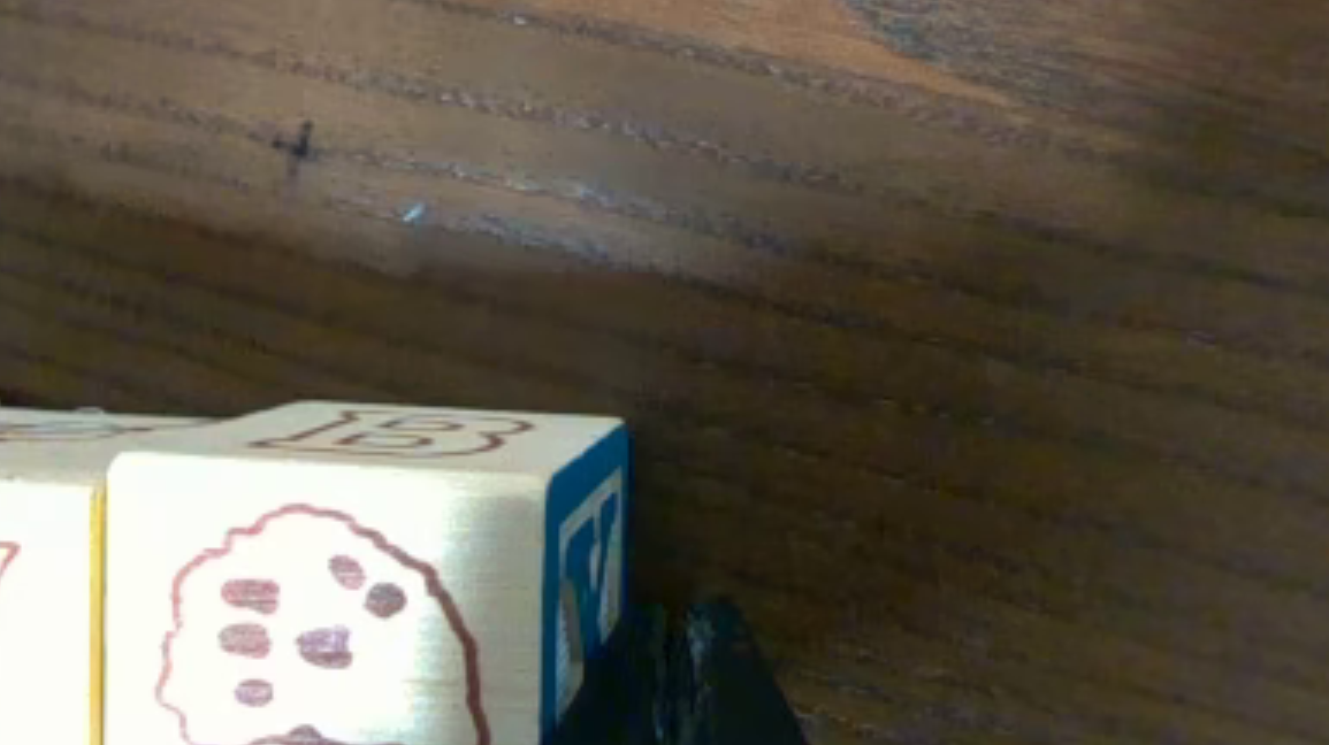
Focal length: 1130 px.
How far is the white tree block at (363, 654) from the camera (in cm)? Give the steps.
Real size ≈ 3.2 cm
Opposite edges: (108, 651), (584, 658)
Apparent size = √((584 - 108)² + (658 - 651)²) = 476 px
Depth = focal length × real size / apparent size = 1130 × 3.2 / 476 = 7.6 cm
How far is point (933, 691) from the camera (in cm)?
9.5
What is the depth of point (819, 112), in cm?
9.5
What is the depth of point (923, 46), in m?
0.09
